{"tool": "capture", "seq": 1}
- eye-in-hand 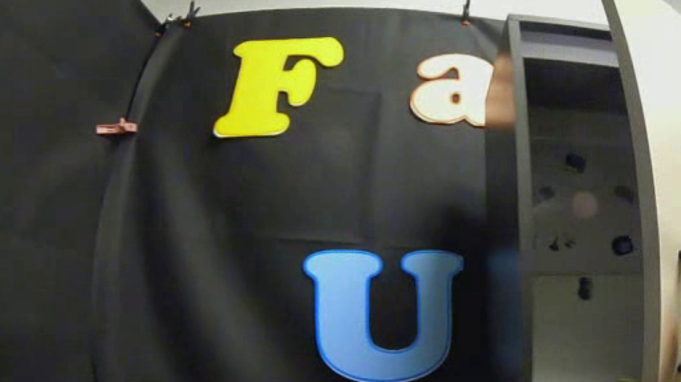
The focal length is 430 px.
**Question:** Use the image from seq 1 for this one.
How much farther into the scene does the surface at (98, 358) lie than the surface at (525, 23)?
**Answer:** 8.6 inches

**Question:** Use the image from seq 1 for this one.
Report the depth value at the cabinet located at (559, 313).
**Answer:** 26.1 inches

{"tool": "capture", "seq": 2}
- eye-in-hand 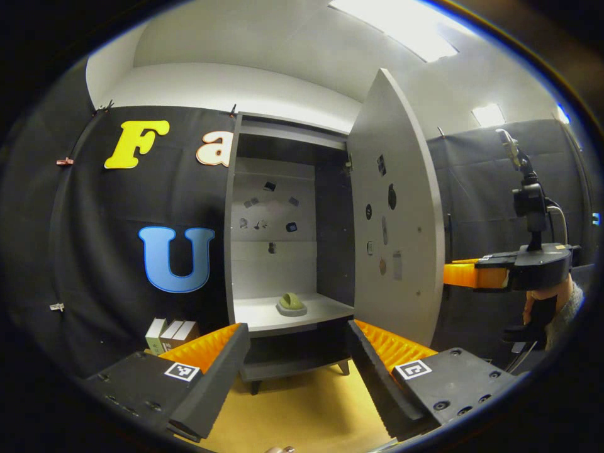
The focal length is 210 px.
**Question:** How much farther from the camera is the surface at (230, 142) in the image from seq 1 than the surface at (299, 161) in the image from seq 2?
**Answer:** 7.9 inches

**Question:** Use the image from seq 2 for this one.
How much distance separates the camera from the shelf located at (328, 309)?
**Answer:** 22.9 inches

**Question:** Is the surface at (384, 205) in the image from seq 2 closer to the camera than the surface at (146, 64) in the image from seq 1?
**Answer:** yes

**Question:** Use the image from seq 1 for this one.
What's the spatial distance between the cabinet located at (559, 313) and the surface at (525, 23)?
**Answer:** 22.7 inches

